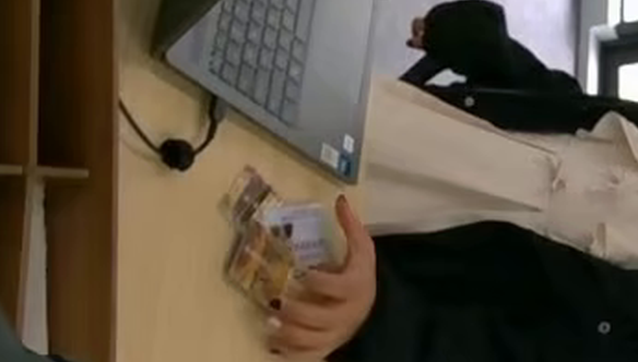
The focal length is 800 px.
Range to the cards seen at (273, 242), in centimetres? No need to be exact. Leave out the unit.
69
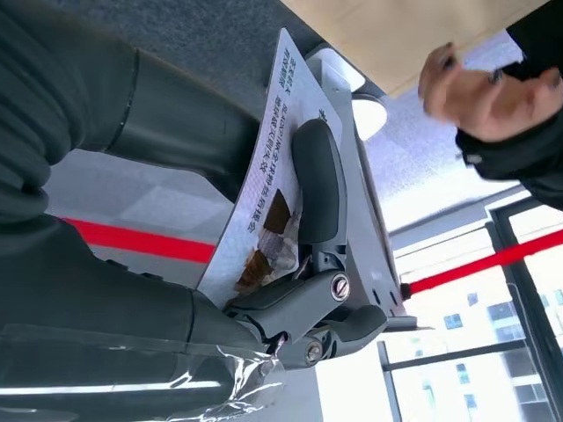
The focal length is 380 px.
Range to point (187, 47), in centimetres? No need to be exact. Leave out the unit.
140
